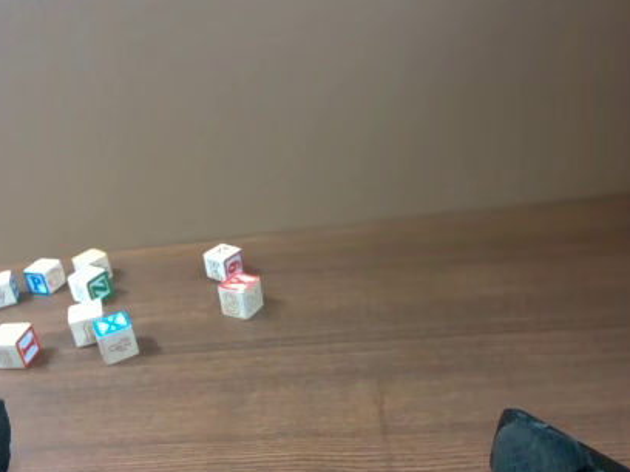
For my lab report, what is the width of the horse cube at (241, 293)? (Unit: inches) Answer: 1.6 inches
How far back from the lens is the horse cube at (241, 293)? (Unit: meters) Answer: 0.458 meters
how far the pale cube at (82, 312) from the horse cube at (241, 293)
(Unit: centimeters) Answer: 14.8 centimeters
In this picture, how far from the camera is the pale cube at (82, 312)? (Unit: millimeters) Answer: 461 millimeters
